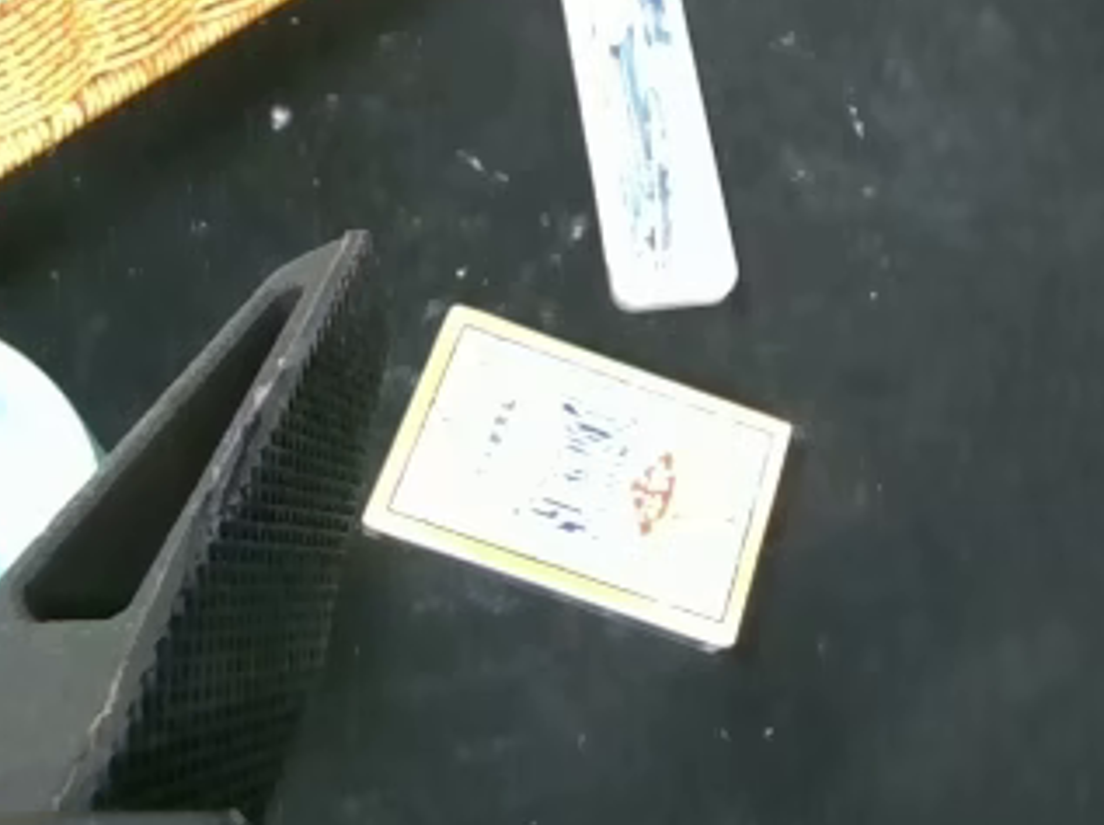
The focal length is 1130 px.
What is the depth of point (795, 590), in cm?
30.7
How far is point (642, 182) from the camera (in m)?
0.331
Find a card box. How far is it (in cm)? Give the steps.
Position in the image: (583, 478)
Opposite edges: (406, 414), (764, 539)
Span in pixels = √((764 - 406)² + (539 - 414)²) = 379 px
True span ≈ 9.7 cm
Depth = focal length · true span / span in pixels = 1130 · 9.7 / 379 = 28.9 cm
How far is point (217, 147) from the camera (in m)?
0.314
